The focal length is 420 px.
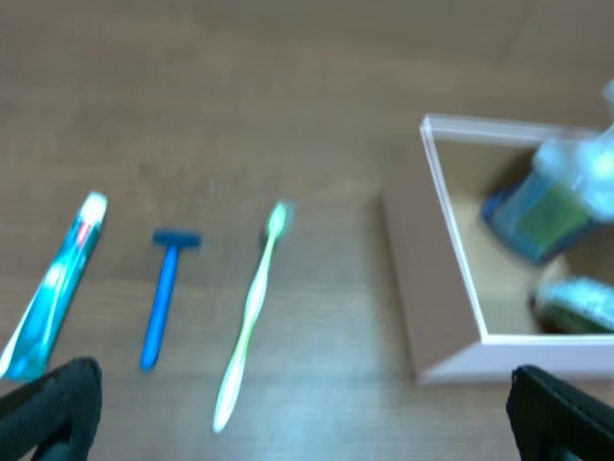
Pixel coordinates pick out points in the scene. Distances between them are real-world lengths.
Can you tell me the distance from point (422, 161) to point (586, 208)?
0.14m

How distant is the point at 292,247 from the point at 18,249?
223 mm

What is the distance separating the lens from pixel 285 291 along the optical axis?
35.1 centimetres

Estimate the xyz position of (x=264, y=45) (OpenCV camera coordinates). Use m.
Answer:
(-0.055, -0.236, 0.530)

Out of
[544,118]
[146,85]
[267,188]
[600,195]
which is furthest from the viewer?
[544,118]

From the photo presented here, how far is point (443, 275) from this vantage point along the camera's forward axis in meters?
0.29

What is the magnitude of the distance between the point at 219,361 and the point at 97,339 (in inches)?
3.57

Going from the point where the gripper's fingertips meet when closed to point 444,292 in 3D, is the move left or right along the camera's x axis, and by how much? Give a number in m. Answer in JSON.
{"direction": "right", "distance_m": 0.098}

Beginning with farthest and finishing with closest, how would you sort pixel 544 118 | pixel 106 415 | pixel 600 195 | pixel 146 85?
pixel 544 118
pixel 146 85
pixel 600 195
pixel 106 415

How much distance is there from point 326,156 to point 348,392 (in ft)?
0.78

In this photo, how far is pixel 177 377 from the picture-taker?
30.1cm

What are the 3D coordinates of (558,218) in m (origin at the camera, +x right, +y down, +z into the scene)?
(0.219, -0.010, 0.358)

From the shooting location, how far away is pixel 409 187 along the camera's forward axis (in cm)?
36.2

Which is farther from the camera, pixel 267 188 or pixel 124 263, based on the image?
pixel 267 188

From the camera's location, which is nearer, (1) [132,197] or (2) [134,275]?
(2) [134,275]

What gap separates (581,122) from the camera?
55.2cm

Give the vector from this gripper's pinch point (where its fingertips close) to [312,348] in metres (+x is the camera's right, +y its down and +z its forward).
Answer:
(0.005, 0.060, 0.233)

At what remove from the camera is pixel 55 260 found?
0.31 metres

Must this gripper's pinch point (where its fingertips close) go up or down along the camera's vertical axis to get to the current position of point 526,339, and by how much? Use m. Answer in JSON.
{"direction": "down", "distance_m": 0.033}

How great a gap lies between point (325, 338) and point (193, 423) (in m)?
0.12

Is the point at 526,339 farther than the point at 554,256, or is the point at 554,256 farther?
the point at 554,256

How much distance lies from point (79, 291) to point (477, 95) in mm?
513

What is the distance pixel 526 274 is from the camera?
402 millimetres

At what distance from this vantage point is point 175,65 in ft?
1.58

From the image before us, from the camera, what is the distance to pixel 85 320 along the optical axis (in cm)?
31.1

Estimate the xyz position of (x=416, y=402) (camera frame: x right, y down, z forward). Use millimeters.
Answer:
(84, 133, 319)

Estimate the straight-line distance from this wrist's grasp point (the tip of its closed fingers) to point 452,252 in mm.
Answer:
216
